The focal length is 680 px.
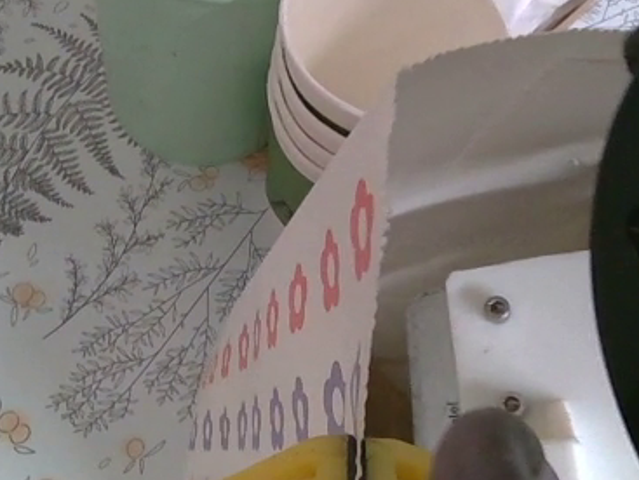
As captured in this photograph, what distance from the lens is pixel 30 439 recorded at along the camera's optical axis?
0.318m

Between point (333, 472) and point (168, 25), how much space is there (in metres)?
0.233

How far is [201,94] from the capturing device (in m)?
0.318

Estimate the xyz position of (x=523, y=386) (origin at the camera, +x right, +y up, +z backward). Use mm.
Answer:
(39, -28, -129)

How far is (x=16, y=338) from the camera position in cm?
33.2

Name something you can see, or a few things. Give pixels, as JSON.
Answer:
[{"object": "bag", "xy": [303, 310]}]

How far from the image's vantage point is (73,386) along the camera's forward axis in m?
0.329

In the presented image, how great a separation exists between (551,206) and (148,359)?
0.245 meters

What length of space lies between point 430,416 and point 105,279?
25.3 cm

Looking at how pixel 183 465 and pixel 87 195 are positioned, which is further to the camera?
pixel 87 195

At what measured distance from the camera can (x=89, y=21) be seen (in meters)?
0.403

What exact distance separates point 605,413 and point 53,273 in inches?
11.45

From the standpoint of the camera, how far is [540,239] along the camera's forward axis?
155mm

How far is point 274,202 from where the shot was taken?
357 millimetres

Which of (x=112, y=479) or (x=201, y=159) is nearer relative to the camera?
(x=112, y=479)

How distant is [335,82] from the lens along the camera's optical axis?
0.311 m

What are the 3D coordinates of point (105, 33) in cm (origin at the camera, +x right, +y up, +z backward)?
(-9.9, 9.6, -31.6)

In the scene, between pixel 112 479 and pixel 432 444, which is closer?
pixel 432 444
